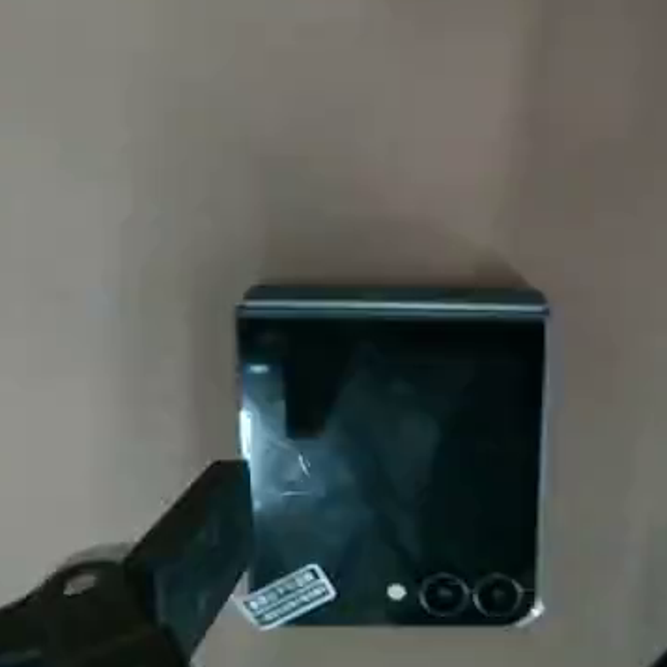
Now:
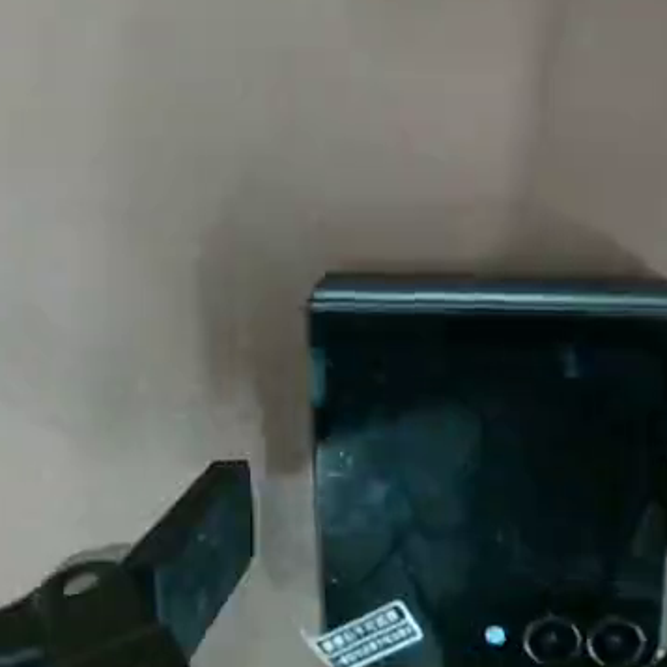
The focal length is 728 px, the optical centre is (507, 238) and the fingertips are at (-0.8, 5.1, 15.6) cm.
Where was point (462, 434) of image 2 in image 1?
[369, 423]
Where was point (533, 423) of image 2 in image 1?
[425, 412]
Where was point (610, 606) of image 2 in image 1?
[493, 565]
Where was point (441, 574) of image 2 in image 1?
[351, 541]
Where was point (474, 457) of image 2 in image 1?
[379, 443]
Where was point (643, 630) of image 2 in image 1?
[520, 584]
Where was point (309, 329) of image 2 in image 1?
[237, 333]
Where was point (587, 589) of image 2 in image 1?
[473, 551]
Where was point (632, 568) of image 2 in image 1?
[511, 534]
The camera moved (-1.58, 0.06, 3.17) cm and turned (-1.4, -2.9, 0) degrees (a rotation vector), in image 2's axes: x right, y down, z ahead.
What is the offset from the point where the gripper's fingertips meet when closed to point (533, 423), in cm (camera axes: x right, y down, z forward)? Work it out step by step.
In image 1: (425, 412)
Lens distortion: small
With the camera's turn undone = (425, 412) rotated by (1.4, 2.9, 0) degrees = (462, 393)
Disparity in x = 462 − 533 = -71 px
Pixels from centre = 462 − 507 = -45 px
Depth = (focal length × move right − pixels from centre × move ahead) / disparity = (728 × (-1.58) − (-45) × 3.17) / (-71) = (-1150.24 − (-142.65)) / (-71) = -1007.59 / (-71) = 14.2 cm
Right of the camera = (x − centre x) × depth / focal length = (533 − 507) × 14.2 / 728 = 0.5 cm
Down from the camera = (y − centre y) × depth / focal length = (423 − 238) × 14.2 / 728 = 3.6 cm
Offset = (right, down, depth) − fingertips = (0.5, 3.6, 14.2) − (-0.8, 5.1, 15.6) = (1.3, -1.5, -1.4) cm
Is that point where the fingertips would close? maybe
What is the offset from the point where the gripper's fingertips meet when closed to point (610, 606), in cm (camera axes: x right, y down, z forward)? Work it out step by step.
In image 1: (493, 565)
Lens distortion: small
With the camera's turn undone = (493, 565) rotated by (1.4, 2.9, 0) degrees = (530, 544)
Disparity in x = 530 − 610 = -80 px
Pixels from centre = 530 − 507 = 23 px
Depth = (focal length × move right − pixels from centre × move ahead) / disparity = (728 × (-1.58) − 23 × 3.17) / (-80) = (-1150.24 − 72.91) / (-80) = -1223.15 / (-80) = 15.3 cm
Right of the camera = (x − centre x) × depth / focal length = (610 − 507) × 15.3 / 728 = 2.2 cm
Down from the camera = (y − centre y) × depth / focal length = (606 − 238) × 15.3 / 728 = 7.7 cm
Offset = (right, down, depth) − fingertips = (2.2, 7.7, 15.3) − (-0.8, 5.1, 15.6) = (3.0, 2.6, -0.3) cm
Is that point where the fingertips would close? no
